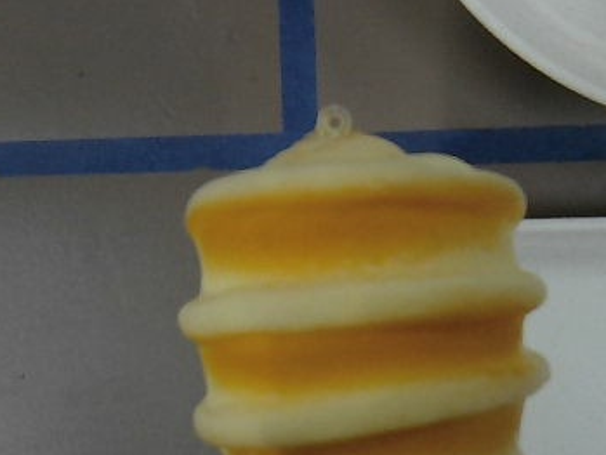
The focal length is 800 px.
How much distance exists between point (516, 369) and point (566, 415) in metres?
0.120

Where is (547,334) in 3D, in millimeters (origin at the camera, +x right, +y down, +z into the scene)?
(71, 31, 230)

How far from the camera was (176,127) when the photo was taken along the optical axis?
0.232m

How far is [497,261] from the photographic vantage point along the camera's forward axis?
129 millimetres

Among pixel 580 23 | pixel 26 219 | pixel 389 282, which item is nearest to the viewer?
pixel 389 282

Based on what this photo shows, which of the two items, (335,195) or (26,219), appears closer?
(335,195)

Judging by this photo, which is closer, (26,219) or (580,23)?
(580,23)

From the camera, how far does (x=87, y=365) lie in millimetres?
239

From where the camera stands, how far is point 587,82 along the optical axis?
198mm

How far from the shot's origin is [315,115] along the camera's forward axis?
0.230m

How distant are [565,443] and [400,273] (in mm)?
140

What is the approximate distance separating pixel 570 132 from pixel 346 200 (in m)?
0.128

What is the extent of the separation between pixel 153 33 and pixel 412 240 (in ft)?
0.439

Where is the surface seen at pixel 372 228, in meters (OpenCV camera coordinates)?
(0.011, 0.000, 0.122)

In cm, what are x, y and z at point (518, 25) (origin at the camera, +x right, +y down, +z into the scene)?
(5.4, -5.0, 20.4)

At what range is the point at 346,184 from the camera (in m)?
0.122

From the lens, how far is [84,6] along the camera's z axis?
230mm

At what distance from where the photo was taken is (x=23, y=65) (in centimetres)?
23.2

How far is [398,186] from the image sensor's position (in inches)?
4.80

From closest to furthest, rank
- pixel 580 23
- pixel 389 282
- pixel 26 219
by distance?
1. pixel 389 282
2. pixel 580 23
3. pixel 26 219

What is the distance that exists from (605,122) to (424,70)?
5.3cm

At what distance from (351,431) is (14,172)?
0.154m
